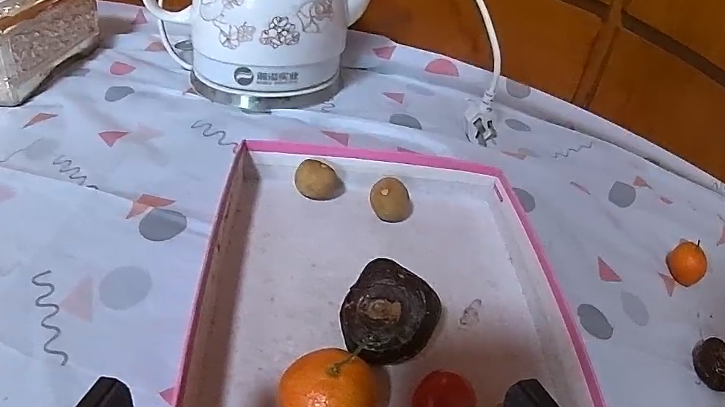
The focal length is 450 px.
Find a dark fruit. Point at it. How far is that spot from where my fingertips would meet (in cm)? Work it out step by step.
Where the fingertips would meet: at (315, 364), depth ≈ 13.1 cm
Dark fruit: at (391, 311), depth ≈ 20.3 cm
Forward = object depth - fingertip depth = 20.3 - 13.1 = 7.2 cm
Right of the fingertips ≈ 3.5 cm
Down from the fingertips ≈ -0.5 cm
Distance = √(forward² + right² + down²) = √(7.2² + 3.5² + (-0.5)²) = 8.0 cm
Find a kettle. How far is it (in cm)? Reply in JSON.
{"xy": [274, 6], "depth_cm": 32.6}
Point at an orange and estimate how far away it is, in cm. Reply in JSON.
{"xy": [330, 386], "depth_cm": 16.4}
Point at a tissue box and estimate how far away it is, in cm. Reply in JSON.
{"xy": [3, 49], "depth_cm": 33.0}
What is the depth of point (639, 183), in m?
0.407
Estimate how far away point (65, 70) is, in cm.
42.9
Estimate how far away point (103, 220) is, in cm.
26.7
